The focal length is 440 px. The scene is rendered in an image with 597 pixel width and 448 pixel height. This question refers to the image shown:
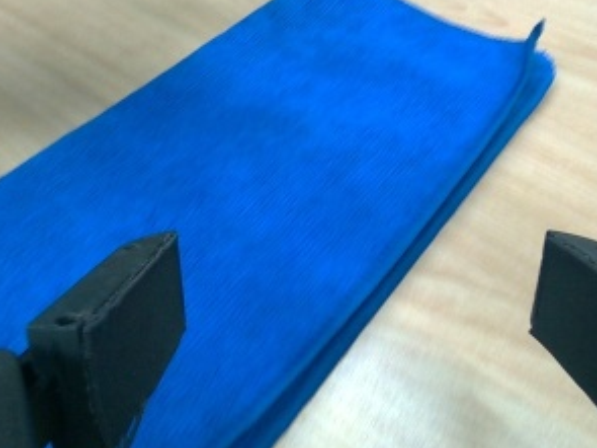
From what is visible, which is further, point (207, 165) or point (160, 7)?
point (160, 7)

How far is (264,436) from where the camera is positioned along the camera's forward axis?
4.91 inches

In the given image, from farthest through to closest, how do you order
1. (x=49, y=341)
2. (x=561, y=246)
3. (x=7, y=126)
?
1. (x=7, y=126)
2. (x=561, y=246)
3. (x=49, y=341)

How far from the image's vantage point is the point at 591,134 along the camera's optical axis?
181mm

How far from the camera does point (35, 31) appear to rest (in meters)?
0.267

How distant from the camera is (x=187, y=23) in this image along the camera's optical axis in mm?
258

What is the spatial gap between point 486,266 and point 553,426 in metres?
0.053

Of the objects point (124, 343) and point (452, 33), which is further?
point (452, 33)

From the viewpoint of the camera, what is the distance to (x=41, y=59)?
0.249m

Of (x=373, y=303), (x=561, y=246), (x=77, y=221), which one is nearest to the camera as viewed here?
(x=561, y=246)

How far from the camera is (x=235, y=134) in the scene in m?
0.188

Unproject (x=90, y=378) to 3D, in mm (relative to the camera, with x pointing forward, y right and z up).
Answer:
(65, -30, -23)

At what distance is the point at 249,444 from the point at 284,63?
17.1cm

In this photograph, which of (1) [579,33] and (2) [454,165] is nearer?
(2) [454,165]

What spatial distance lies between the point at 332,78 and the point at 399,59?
0.035m

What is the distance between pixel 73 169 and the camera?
7.14 inches

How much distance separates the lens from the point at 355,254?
0.494 ft

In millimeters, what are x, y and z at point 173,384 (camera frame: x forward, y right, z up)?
(130, -36, -47)

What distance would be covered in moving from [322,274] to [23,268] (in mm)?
105

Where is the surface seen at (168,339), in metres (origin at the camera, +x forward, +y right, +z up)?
(0.092, -0.027, -0.024)

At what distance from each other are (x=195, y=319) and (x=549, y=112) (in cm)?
17.3

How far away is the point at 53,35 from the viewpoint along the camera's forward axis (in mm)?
263

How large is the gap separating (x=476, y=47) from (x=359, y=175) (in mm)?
99
